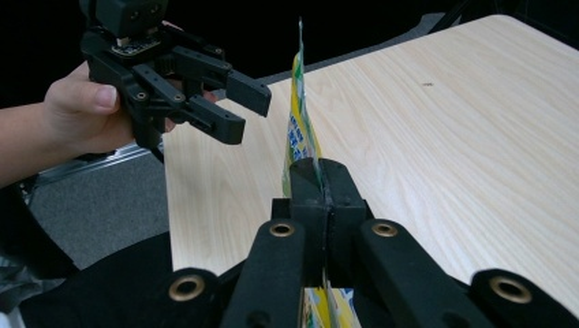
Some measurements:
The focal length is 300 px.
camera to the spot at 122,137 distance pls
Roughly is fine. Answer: About 28cm
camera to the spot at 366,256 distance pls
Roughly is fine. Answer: About 7cm
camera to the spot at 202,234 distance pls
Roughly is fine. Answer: About 32cm
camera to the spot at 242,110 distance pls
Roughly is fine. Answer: About 44cm
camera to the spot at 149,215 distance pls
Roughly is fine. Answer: About 109cm
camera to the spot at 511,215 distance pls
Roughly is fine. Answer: About 29cm
